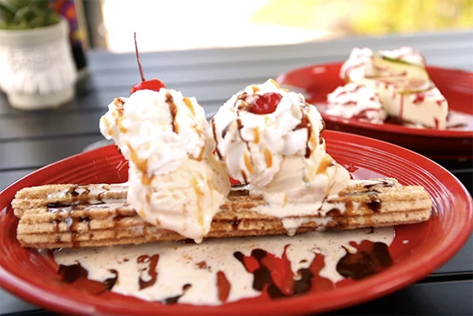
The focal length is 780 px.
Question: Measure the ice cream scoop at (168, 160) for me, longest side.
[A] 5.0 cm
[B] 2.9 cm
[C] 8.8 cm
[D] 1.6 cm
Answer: C

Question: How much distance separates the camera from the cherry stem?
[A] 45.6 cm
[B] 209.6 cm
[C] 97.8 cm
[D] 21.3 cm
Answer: A

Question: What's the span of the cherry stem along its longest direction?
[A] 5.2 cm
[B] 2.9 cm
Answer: B

